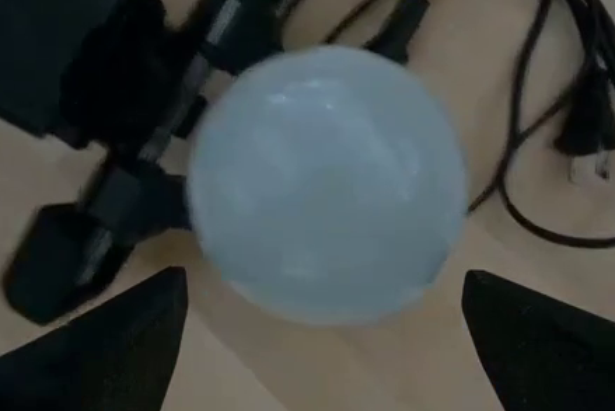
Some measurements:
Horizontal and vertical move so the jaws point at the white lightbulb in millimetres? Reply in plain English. Lining the jaws up with the white lightbulb requires a translation of 4 millimetres to the right and 24 millimetres up.
